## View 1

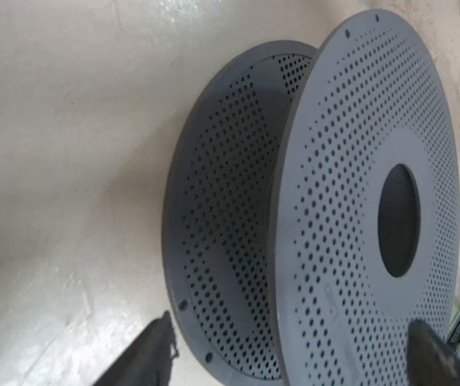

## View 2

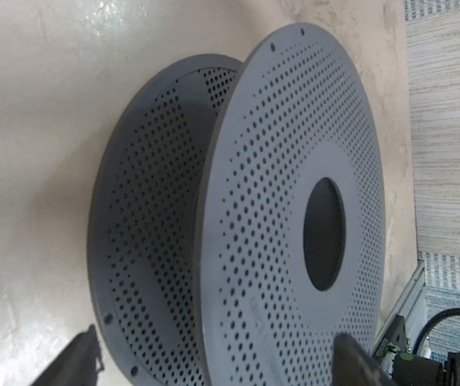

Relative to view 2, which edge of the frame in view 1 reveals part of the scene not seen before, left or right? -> left
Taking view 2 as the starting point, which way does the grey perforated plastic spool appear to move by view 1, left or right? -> right
